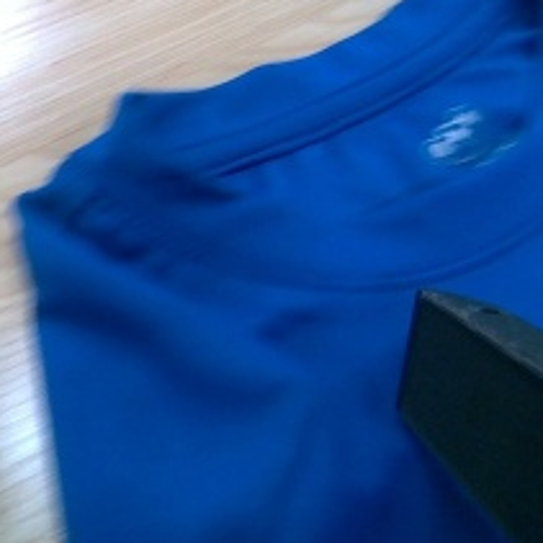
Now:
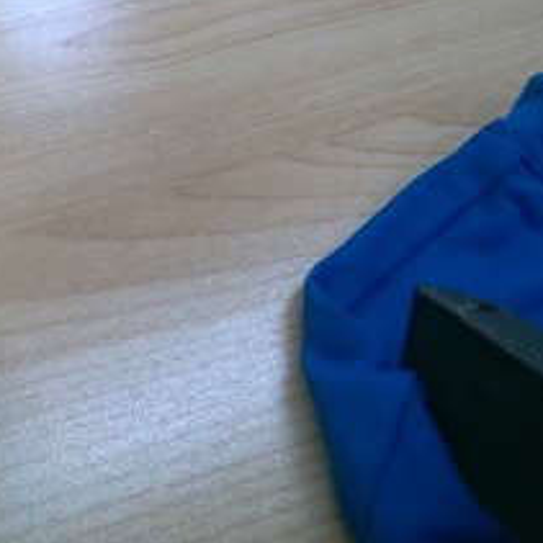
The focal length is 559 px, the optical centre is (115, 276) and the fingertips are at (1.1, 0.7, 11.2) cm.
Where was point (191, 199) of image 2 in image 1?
out of view
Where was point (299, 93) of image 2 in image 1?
out of view
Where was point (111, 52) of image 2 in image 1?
out of view
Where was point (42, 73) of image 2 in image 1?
out of view
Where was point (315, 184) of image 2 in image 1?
out of view
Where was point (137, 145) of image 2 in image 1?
out of view
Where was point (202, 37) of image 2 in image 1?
out of view
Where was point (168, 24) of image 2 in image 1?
out of view
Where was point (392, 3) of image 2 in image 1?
[39, 24]
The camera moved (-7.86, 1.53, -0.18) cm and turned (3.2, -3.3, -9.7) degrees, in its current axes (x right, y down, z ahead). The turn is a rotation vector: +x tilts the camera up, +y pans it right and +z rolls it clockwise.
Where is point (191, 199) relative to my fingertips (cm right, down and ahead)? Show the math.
Match in image 1: out of view, so can't triangulate
Depth ≈ 12.2 cm
Right of the camera = (x − centre x) × depth / focal length = (191 − 115) × 12.2 / 559 = 1.7 cm
Down from the camera = (y − centre y) × depth / focal length = (199 − 276) × 12.2 / 559 = -1.7 cm
Offset = (right, down, depth) − fingertips = (1.7, -1.7, 12.2) − (1.1, 0.7, 11.2) = (0.6, -2.4, 1.0) cm
Between the fingers? no
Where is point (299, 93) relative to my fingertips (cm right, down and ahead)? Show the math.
Match in image 1: out of view, so can't triangulate
Depth ≈ 13.8 cm
Right of the camera = (x − centre x) × depth / focal length = (299 − 115) × 13.8 / 559 = 4.5 cm
Down from the camera = (y − centre y) × depth / focal length = (93 − 276) × 13.8 / 559 = -4.5 cm
Offset = (right, down, depth) − fingertips = (4.5, -4.5, 13.8) − (1.1, 0.7, 11.2) = (3.4, -5.2, 2.6) cm
Between the fingers? no
